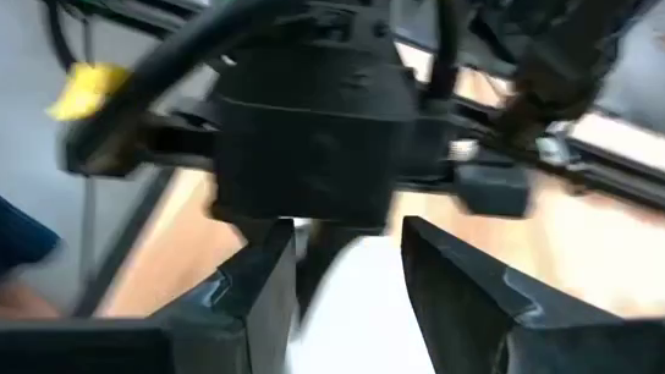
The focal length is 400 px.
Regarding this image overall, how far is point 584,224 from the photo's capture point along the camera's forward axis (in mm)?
501

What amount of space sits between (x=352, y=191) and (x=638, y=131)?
780 millimetres

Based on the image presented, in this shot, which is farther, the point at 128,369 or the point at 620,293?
the point at 620,293

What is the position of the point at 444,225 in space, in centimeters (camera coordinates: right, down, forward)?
(11.8, 4.1, 43.5)

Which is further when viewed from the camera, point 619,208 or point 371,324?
point 619,208

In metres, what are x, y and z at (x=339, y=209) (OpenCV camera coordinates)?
(0.002, 0.006, 0.102)

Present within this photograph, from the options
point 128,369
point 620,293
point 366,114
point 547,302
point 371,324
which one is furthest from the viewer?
point 620,293

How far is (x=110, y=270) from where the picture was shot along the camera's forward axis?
0.303m

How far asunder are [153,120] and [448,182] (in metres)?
0.112

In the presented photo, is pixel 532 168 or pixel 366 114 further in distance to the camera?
pixel 532 168

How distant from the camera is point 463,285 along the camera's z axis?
0.246 feet

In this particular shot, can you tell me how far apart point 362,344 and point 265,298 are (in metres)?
0.282

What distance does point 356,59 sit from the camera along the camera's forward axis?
118 millimetres

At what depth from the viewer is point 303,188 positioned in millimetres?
99

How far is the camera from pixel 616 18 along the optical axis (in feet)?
1.209

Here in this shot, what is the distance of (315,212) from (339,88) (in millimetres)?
32

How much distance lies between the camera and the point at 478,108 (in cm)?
55.7

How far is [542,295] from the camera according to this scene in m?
0.067

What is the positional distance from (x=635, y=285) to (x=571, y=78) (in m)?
0.240

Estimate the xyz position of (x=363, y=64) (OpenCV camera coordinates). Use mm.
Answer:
(9, -36, 116)

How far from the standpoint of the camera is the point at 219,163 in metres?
0.100

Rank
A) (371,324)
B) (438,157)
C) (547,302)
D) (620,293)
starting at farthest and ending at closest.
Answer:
(620,293) → (371,324) → (438,157) → (547,302)

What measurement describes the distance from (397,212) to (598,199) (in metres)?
0.303
